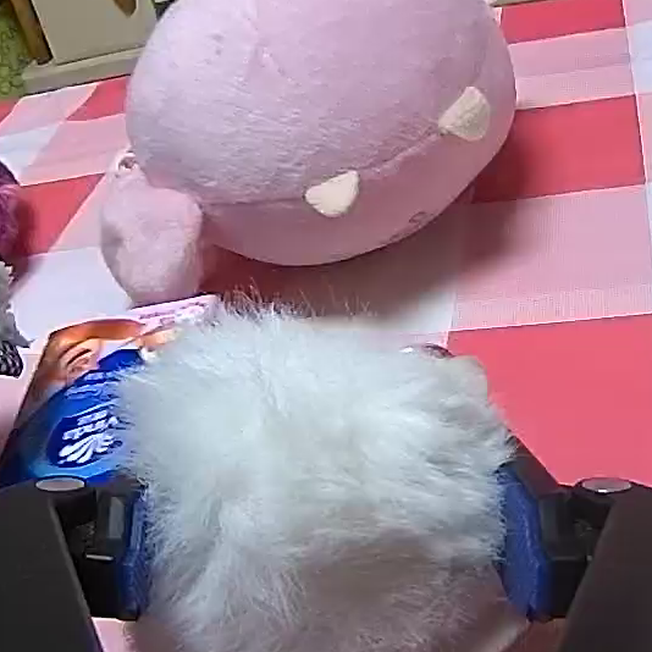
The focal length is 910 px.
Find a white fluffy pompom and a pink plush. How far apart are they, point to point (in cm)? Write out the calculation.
White fluffy pompom: at (315, 468), depth ≈ 10.8 cm
Pink plush: at (321, 93), depth ≈ 22.3 cm
Difference across the image ≈ 6.3 cm
Depth difference = 22.3 - 10.8 = 11.5 cm
Straight-line distance = √(difference across the image² + depth difference²) = √(6.3² + 11.5²) = 13.1 cm
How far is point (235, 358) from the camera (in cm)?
12.4
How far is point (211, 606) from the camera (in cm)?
10.4
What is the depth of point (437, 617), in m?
0.108
